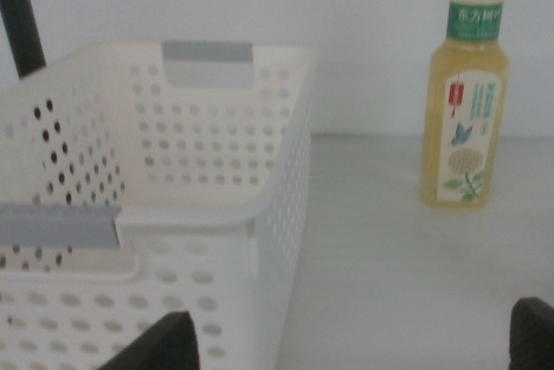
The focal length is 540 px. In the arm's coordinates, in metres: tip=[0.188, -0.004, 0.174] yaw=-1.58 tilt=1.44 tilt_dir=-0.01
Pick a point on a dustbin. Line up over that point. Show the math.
Dustbin: at (142, 217)
Where the gripper would land: below the image
Offset right in the image ~ -0.080 m
Offset up in the image ~ 0.087 m
Image right, in the arm's axes = (cos(yaw), sin(yaw)) = (cos(-1.58), sin(-1.58)) = (-0.009, -1.000)
Image up, in the arm's axes = (-sin(yaw), cos(yaw)) = (1.000, -0.009)
Move = offset right * image right + offset up * image up = -0.080 * (-0.009, -1.000) + 0.087 * (1.000, -0.009) = (0.088, 0.079) m
Goal = tip + move = (0.188, -0.004) + (0.088, 0.079) = (0.276, 0.075) m
Length of the move = sqrt(0.088**2 + 0.079**2) = 0.118 m
Already lined up (within 0.02 m)? 0.118 >= 0.02, so no
